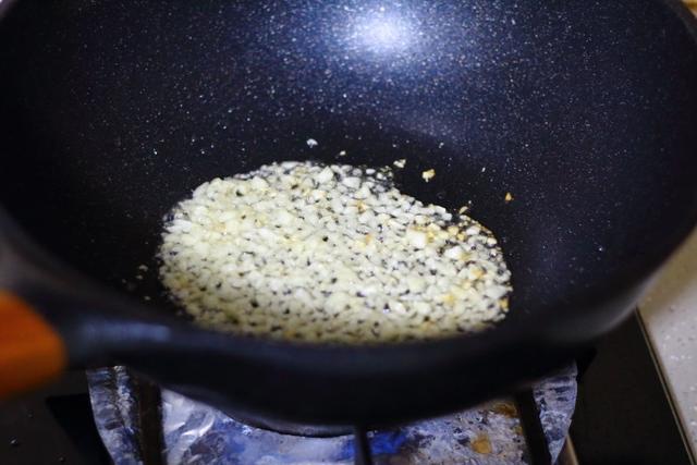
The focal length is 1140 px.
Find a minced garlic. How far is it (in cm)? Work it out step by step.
Pixel: (329, 257)
Opposite edges: (162, 241), (509, 277)
Size in pixels = √((509 - 162)² + (277 - 241)²) = 349 px
True size ≈ 14.0 cm
Depth = focal length · true size / size in pixels = 1140 · 14.0 / 349 = 45.7 cm
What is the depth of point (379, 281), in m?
0.449
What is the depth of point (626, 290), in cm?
34.0
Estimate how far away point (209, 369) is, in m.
0.329
